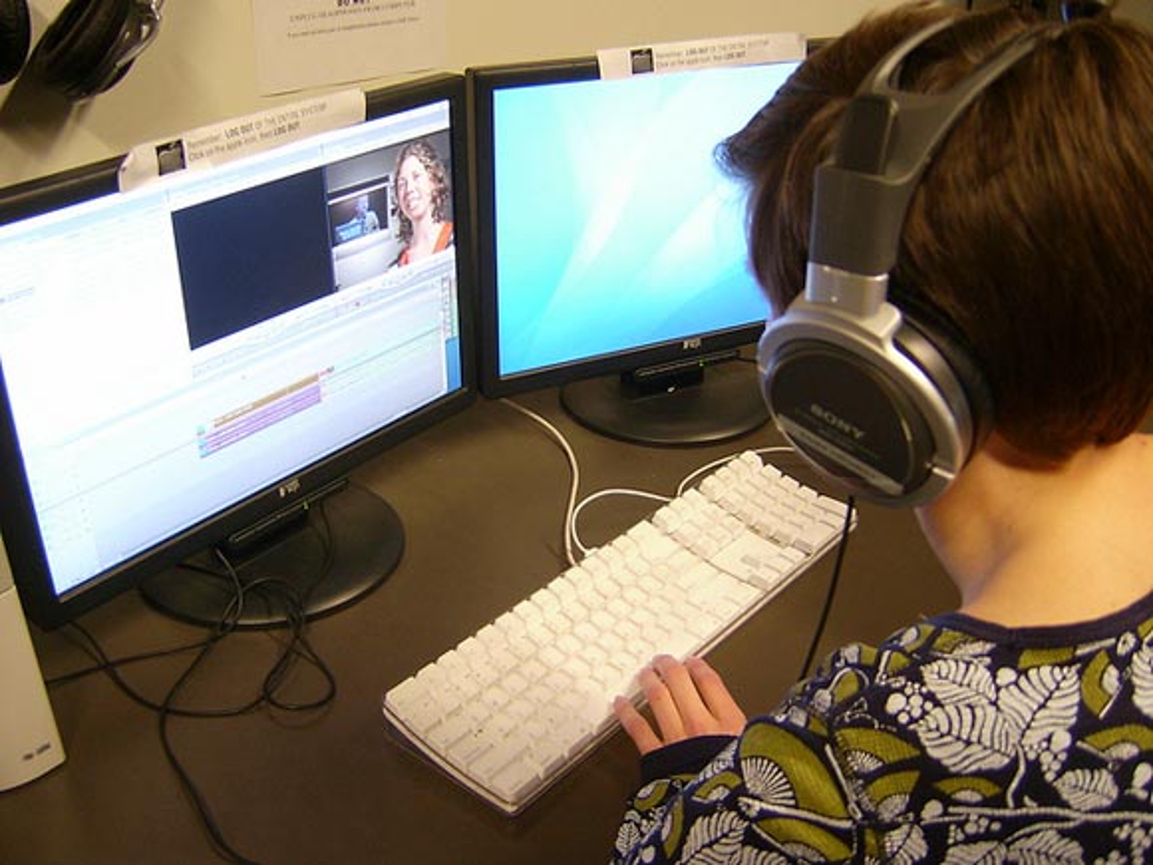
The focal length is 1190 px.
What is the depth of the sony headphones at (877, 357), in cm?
59.2
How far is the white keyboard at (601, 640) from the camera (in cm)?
97.3
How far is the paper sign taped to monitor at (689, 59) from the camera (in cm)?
112.9
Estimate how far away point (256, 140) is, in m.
0.85
